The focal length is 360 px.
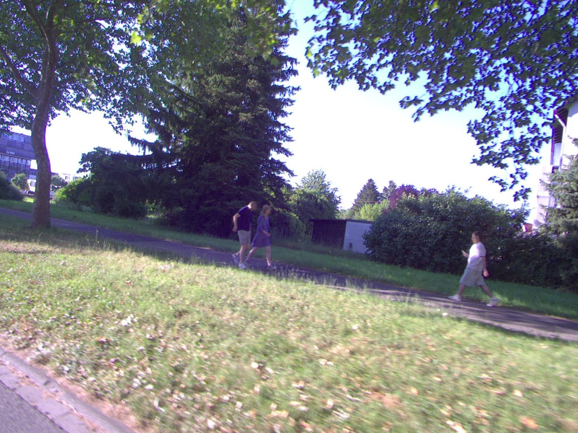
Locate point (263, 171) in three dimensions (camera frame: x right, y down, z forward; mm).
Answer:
(-1815, -3014, 24749)

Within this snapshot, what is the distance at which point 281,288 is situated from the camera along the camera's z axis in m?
7.20

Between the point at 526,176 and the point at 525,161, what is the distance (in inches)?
18.8

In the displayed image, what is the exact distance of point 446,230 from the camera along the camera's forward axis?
61.5ft

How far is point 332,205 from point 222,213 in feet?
82.5

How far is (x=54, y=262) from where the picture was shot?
23.3 ft

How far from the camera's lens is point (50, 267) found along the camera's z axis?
6.22 m

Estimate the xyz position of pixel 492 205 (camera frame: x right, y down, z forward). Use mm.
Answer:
(11336, -583, 20446)

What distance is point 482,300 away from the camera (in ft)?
29.8

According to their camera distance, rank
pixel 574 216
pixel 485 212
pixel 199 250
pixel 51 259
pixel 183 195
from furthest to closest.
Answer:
pixel 183 195, pixel 485 212, pixel 574 216, pixel 199 250, pixel 51 259

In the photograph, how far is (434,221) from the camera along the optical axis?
19978 millimetres

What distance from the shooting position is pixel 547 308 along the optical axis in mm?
8888

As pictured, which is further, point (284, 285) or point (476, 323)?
point (284, 285)

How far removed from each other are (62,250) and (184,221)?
61.5 ft

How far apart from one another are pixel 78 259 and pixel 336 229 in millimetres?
20966

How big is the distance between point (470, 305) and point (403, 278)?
4.22 metres

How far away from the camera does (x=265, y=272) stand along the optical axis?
9.32 meters

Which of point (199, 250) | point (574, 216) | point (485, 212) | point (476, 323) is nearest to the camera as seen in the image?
point (476, 323)

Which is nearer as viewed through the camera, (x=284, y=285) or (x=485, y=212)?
(x=284, y=285)

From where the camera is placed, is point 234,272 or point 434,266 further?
point 434,266

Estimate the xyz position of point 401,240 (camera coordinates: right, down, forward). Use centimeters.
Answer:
(584, 123, 1892)

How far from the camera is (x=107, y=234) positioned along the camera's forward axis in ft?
47.8

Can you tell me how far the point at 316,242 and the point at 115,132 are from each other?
16.5 m
